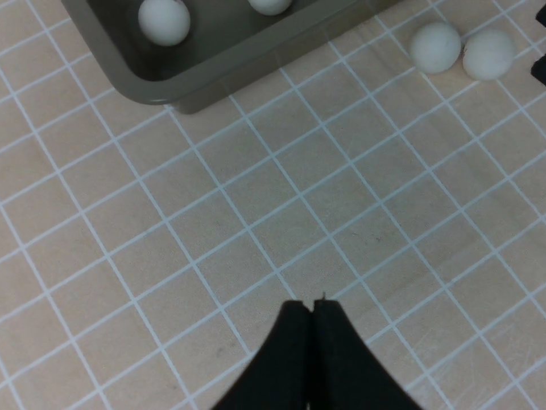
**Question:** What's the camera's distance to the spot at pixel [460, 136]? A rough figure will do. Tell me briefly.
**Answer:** Approximately 41 centimetres.

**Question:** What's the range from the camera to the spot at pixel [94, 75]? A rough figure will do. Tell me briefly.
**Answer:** It's 43 centimetres away.

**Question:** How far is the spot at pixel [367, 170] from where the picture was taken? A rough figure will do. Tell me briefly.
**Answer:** It's about 40 centimetres away.

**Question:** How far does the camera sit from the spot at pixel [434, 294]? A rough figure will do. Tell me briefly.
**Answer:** 37 centimetres, roughly.

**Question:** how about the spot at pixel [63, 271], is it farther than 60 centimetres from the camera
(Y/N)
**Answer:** N.

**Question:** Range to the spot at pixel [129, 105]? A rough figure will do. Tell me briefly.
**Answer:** Maybe 42 centimetres.

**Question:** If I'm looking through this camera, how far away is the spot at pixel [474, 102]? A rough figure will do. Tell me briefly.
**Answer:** Around 41 centimetres.

